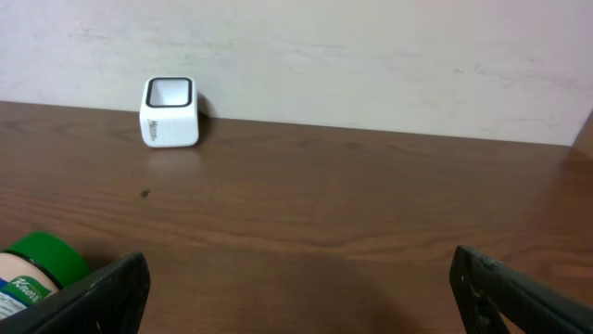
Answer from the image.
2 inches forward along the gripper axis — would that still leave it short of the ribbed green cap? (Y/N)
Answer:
Y.
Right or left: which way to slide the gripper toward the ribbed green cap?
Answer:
Left.
